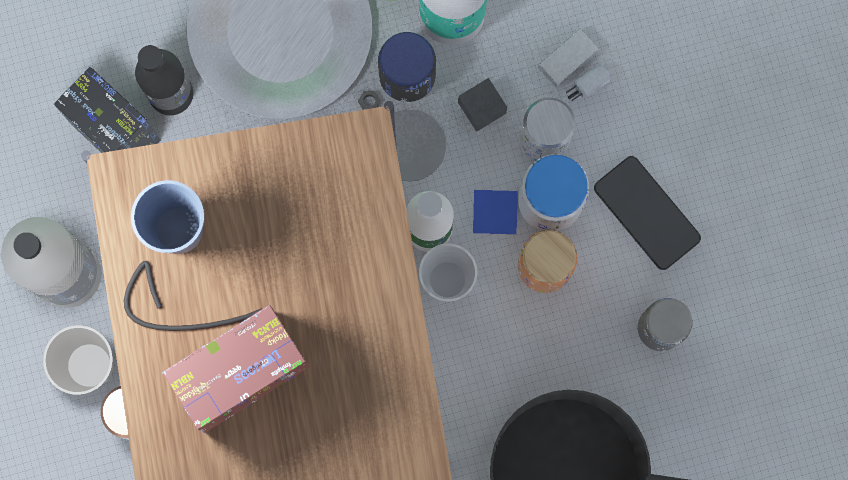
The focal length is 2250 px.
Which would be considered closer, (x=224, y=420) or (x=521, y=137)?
(x=224, y=420)

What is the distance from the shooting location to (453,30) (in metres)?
2.89

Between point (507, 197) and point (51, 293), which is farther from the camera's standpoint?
point (507, 197)

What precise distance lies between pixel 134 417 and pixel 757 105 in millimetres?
1069

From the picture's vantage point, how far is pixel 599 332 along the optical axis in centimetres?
293.0

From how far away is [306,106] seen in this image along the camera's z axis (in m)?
2.95

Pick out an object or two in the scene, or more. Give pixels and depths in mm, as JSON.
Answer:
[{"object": "charger", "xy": [590, 82], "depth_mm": 2938}, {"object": "jar", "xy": [665, 324], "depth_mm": 2820}]

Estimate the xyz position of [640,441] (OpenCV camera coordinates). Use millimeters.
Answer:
(271, 253, 2819)

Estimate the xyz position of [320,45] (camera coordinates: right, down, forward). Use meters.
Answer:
(-0.137, -0.257, 2.973)

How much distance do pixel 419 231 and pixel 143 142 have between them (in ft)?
1.26

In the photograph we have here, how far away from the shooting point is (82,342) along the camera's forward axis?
114.44 inches

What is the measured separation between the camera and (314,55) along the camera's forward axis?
9.747ft

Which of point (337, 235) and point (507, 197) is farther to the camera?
point (507, 197)

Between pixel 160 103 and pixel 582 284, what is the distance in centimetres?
59.5

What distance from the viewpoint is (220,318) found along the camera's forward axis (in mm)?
2289

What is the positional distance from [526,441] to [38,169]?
73.2cm

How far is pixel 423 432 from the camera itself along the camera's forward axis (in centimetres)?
227.5

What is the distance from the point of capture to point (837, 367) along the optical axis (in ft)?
9.60
